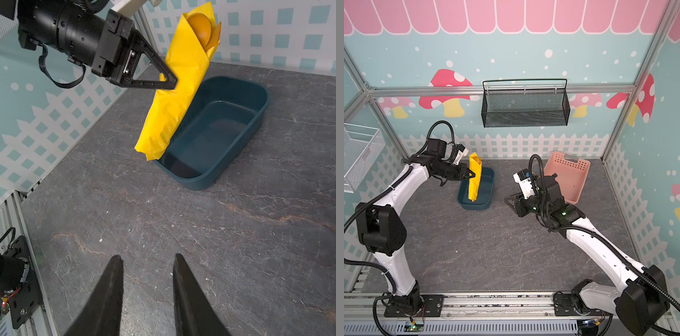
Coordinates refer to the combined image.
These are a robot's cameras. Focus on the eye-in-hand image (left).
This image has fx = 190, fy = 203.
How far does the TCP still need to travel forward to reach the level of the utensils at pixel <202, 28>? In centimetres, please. 23.0 cm.
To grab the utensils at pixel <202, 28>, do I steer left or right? Right.
